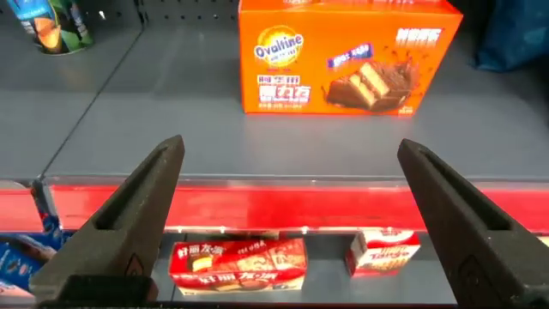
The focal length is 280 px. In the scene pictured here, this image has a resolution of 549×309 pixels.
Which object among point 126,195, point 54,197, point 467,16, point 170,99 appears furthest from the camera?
point 467,16

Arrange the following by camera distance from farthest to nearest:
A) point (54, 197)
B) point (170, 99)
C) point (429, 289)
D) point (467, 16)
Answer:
point (429, 289)
point (467, 16)
point (170, 99)
point (54, 197)

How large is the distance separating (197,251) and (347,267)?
317 millimetres

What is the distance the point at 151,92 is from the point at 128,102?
2.8cm

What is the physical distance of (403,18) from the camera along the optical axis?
8.94 inches

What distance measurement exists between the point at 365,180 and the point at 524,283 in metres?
0.175

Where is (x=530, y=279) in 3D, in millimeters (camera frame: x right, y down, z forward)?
(59, 29, 64)

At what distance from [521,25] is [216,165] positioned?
0.380 metres

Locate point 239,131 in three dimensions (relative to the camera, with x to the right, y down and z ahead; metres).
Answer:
(-0.033, -0.022, 0.277)

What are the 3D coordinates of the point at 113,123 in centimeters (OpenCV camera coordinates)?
(-16.2, -3.1, 28.5)

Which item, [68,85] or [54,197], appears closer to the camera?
[54,197]

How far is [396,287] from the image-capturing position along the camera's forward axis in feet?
1.906

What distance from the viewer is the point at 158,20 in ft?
1.424

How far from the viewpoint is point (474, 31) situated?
0.445 metres

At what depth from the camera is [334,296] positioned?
0.567m

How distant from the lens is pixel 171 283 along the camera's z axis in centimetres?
55.8

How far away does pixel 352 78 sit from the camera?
0.872 feet

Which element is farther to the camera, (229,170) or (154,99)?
(154,99)

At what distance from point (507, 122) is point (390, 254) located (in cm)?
31.9

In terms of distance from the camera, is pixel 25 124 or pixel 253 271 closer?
pixel 25 124

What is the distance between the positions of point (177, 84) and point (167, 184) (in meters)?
0.257

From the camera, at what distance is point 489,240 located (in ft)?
0.242

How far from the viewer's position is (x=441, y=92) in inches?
12.88
